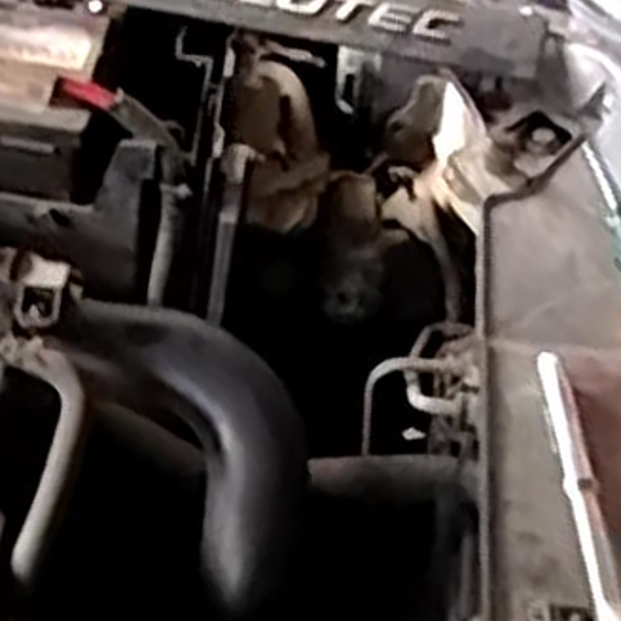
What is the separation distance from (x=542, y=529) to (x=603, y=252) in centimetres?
20.8

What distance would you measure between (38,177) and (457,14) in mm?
296

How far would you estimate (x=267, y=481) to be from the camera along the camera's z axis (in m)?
0.74

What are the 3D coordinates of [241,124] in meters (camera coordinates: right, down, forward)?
(-0.047, -0.127, 0.940)

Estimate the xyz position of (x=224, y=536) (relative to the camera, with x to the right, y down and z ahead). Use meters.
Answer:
(-0.046, 0.120, 0.733)

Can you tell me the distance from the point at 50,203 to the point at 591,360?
0.37 meters

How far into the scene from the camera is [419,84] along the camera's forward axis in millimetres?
972

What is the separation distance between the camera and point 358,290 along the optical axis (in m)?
0.96

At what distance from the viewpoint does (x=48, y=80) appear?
839mm

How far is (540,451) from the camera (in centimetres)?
68.7

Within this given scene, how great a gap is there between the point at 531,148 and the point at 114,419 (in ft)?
1.04

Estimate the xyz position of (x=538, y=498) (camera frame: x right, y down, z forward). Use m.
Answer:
(0.106, 0.089, 0.669)

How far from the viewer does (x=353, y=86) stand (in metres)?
1.01

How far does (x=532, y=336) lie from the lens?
0.75m

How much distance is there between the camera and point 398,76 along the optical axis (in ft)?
3.23

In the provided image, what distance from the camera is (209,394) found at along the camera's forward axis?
0.74 meters

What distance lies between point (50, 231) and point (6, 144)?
0.220 feet
